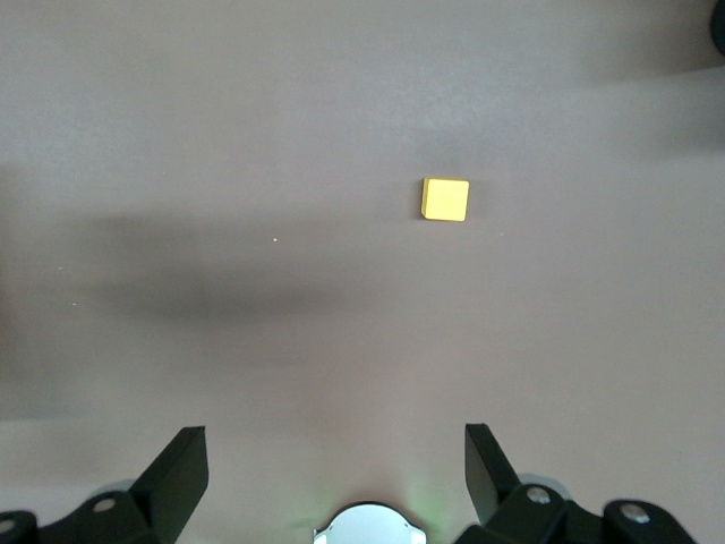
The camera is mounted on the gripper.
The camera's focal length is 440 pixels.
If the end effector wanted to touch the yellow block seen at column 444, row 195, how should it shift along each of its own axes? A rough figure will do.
You'd move 4 inches to the right, 4 inches up and 16 inches forward.
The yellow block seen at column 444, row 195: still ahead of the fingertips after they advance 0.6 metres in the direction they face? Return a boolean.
false
